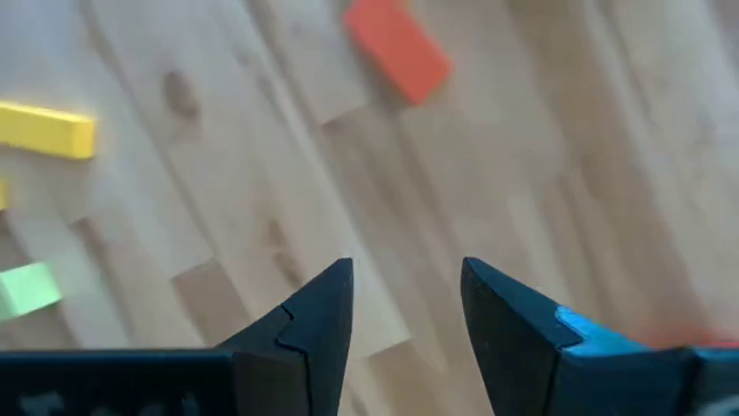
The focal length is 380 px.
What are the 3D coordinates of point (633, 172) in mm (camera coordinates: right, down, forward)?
(145, -21, 210)

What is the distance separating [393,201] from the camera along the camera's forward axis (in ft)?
0.743

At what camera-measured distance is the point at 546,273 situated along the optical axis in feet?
0.734

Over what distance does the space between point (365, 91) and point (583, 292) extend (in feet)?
0.576

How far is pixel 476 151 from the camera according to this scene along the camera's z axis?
0.217 m

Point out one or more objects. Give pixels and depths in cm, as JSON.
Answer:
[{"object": "red block", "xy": [396, 49], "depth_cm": 20.2}]

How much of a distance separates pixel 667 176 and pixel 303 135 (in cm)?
20.9

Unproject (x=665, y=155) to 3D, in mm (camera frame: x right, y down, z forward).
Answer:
(161, -31, 207)

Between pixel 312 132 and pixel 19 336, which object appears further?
pixel 19 336

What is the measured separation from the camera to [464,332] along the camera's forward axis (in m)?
0.234

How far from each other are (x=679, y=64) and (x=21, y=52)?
1.277 feet

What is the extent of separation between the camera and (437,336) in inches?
9.31

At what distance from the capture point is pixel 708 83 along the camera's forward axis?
200 millimetres

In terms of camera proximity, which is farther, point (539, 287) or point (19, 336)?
point (19, 336)

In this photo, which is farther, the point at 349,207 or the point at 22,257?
the point at 22,257

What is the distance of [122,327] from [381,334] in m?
0.181

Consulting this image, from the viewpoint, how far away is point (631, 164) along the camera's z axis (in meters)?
0.210

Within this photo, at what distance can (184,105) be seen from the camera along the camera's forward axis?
23.0 cm
